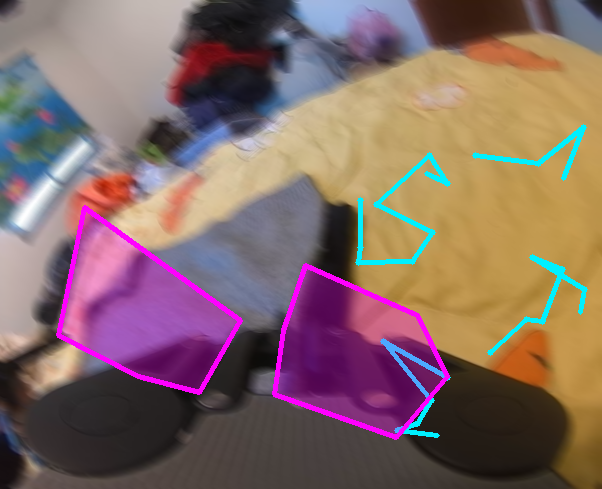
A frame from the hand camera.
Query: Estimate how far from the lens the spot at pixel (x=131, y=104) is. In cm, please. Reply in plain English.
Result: Depth: 221.8 cm.
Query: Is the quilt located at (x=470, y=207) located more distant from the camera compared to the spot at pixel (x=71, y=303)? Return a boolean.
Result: false
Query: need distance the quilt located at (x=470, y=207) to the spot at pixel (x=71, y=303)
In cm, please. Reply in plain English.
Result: roughly 85.3 cm
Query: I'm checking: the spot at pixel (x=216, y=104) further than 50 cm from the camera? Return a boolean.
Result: true
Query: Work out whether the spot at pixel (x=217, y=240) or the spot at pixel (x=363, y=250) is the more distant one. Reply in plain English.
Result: The spot at pixel (x=217, y=240), by depth.
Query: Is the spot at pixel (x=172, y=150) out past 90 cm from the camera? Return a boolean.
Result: true
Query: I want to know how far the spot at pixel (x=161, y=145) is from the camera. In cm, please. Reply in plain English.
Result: About 219.6 cm.
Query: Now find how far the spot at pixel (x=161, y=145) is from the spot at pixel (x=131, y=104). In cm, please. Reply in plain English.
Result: Approximately 74.7 cm.
